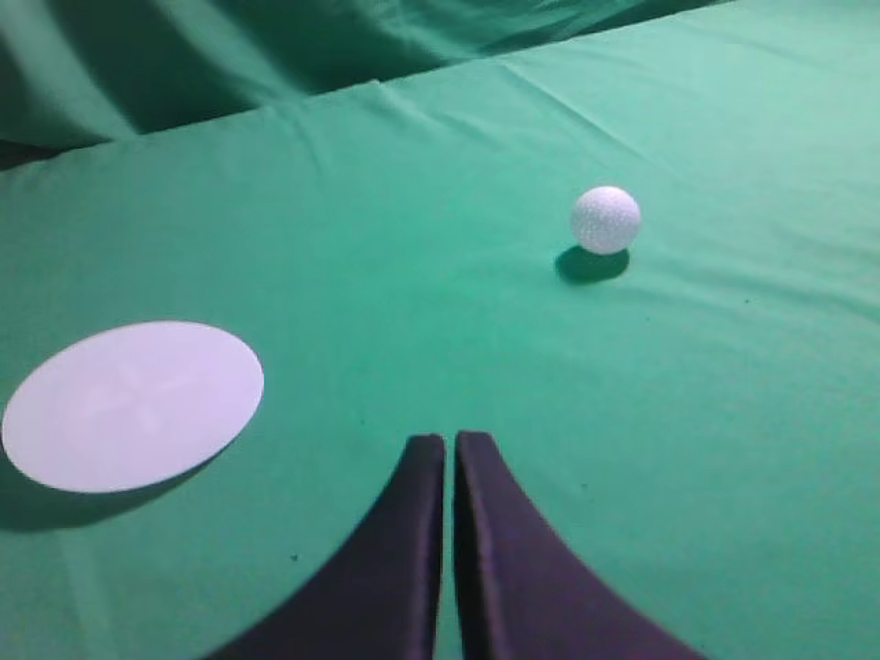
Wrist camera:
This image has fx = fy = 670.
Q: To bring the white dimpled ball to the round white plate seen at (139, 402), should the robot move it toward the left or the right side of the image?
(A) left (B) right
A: A
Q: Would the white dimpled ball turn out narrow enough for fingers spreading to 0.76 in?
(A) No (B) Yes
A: A
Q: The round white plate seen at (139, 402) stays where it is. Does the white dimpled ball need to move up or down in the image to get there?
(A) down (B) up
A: A
